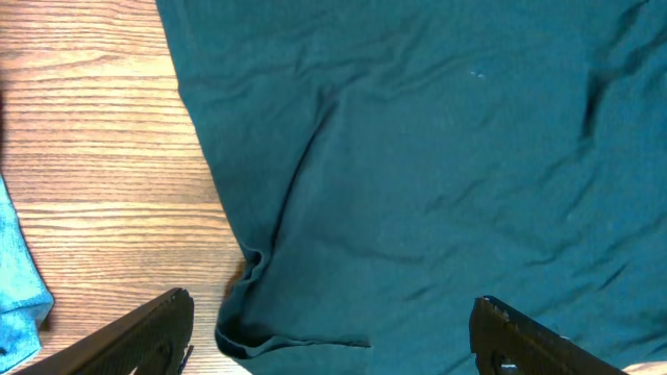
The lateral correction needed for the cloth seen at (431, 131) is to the right.
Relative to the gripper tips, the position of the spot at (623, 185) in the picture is higher.
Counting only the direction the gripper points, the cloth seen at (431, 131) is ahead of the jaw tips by 225 mm.
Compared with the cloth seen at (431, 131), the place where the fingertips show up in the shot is lower.
